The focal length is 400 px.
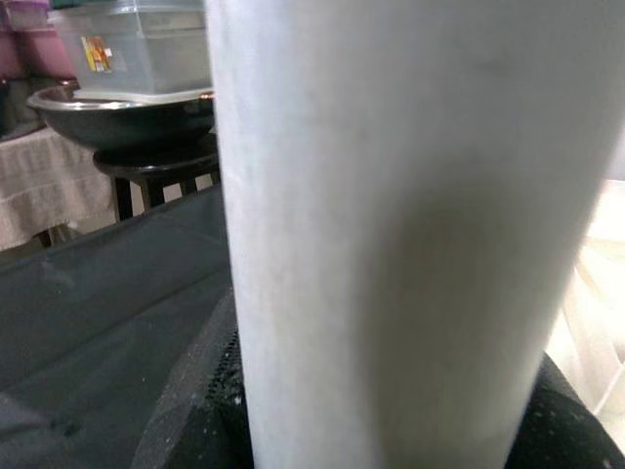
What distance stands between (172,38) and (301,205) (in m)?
0.65

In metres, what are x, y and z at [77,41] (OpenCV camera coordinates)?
(-0.398, -0.316, 0.649)

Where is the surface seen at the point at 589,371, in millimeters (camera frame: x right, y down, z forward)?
(147, 75, 212)

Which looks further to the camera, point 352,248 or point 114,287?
point 114,287

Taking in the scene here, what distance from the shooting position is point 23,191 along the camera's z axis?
2.512ft

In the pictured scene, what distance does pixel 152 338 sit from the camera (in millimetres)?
268

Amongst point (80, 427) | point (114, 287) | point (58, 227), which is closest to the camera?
point (80, 427)

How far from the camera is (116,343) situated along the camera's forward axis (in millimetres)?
264

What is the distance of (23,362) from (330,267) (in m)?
0.29

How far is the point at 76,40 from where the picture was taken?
651 mm

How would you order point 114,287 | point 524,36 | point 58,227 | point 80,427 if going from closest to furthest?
point 524,36
point 80,427
point 114,287
point 58,227

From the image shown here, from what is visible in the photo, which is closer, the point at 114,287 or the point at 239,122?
the point at 239,122

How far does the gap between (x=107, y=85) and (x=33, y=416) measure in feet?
1.97

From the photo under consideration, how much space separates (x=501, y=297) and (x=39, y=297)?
359 mm

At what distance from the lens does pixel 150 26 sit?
565 mm

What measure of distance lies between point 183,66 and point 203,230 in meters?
0.35

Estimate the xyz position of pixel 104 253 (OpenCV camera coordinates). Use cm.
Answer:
(-19.9, 2.1, 36.6)

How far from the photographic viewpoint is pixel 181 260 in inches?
13.89

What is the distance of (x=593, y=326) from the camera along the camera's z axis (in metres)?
0.24

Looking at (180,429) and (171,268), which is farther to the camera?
(171,268)

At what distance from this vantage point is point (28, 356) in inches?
10.10

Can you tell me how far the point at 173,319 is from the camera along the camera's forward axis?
0.28m

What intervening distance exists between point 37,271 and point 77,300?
0.07m
